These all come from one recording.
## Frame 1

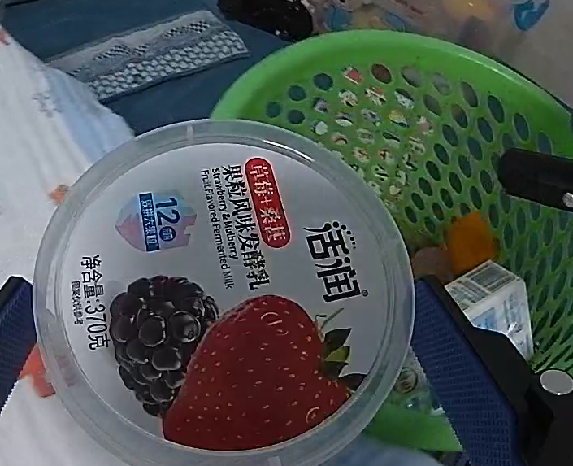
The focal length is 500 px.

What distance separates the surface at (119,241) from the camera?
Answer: ~11.0 cm
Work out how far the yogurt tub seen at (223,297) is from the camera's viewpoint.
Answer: ~10.9 cm
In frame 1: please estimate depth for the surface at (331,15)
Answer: ~73.9 cm
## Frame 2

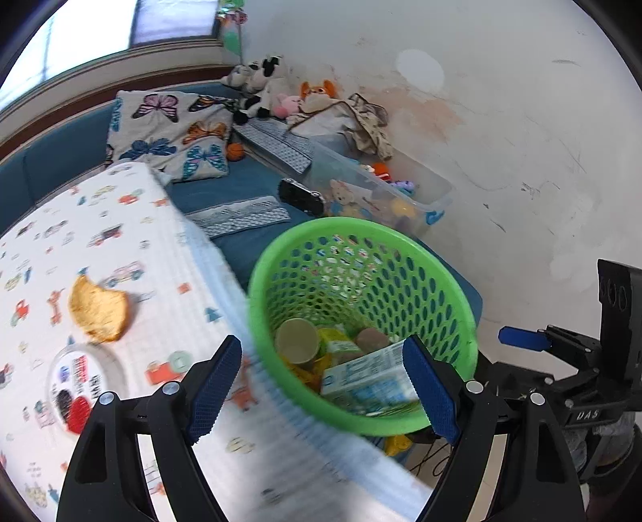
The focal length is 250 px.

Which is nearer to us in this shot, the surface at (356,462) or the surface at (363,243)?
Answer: The surface at (356,462)
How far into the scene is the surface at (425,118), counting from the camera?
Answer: ~66.8 cm
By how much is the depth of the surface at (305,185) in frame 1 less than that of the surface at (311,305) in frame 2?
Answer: 30.9 cm
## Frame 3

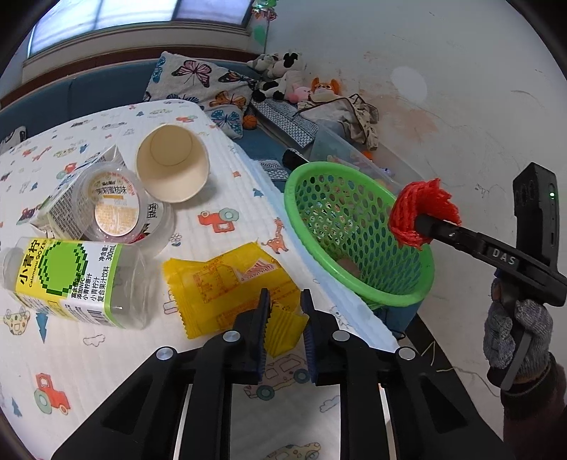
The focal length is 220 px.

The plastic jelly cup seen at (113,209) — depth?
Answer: ~13.5 cm
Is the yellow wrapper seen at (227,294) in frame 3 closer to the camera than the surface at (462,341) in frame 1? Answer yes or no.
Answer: No
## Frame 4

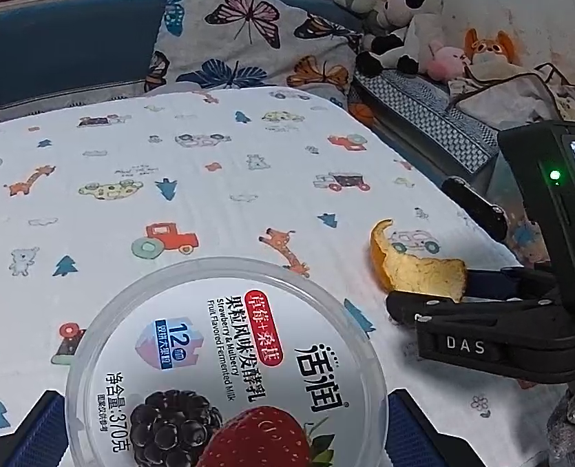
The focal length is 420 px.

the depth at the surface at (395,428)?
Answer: ~10.4 cm
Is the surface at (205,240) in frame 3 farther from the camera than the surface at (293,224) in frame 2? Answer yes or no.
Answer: No
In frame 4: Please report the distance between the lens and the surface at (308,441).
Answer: ~9.9 cm
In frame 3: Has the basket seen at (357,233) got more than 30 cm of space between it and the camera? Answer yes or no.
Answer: Yes
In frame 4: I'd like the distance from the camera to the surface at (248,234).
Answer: ~29.9 cm
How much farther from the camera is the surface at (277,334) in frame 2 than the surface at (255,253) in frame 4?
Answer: 8.1 cm
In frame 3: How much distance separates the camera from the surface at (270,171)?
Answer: ~84.9 cm
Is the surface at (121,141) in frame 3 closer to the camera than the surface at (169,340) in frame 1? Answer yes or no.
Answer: No
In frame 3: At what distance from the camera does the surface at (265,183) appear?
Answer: ~28.4 cm
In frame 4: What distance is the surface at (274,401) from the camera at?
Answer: ~10.4 cm
